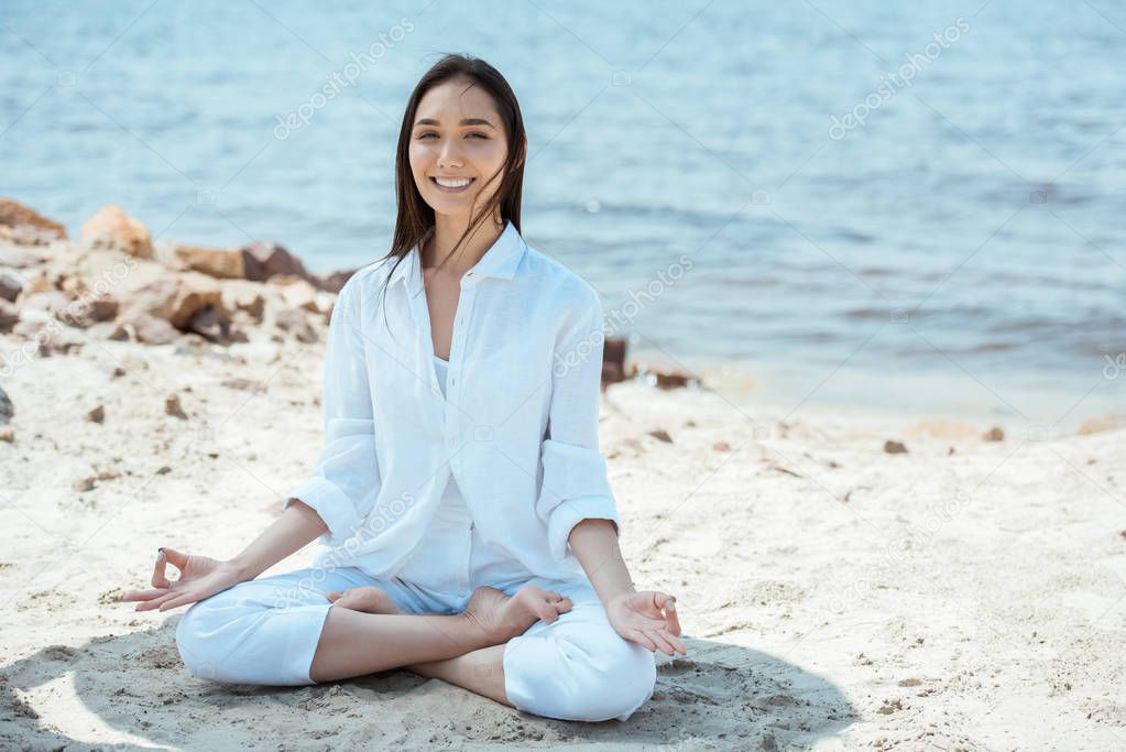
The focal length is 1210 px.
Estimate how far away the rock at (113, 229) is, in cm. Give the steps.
Opposite edges: (81, 231), (153, 248)
Actual size ≈ 40.2 cm
Size in the image = √((153 − 81)² + (248 − 231)²) = 74 px
Depth = focal length × actual size ÷ size in the image = 1210 × 40.2 ÷ 74 = 657.3 cm
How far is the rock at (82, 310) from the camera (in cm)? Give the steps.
Opposite edges: (54, 315), (118, 310)
Actual size ≈ 29.0 cm
Size in the image = √((118 − 54)² + (315 − 310)²) = 64 px
Depth = focal length × actual size ÷ size in the image = 1210 × 29.0 ÷ 64 = 548.3 cm
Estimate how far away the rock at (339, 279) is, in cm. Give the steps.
Opposite edges: (317, 287), (357, 271)
Actual size ≈ 25.7 cm
Size in the image = √((357 − 317)² + (287 − 271)²) = 43 px
Depth = focal length × actual size ÷ size in the image = 1210 × 25.7 ÷ 43 = 723.2 cm
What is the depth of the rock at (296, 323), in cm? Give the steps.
Opposite edges: (276, 313), (319, 339)
Actual size ≈ 24.6 cm
Size in the image = √((319 − 276)² + (339 − 313)²) = 50 px
Depth = focal length × actual size ÷ size in the image = 1210 × 24.6 ÷ 50 = 595.3 cm
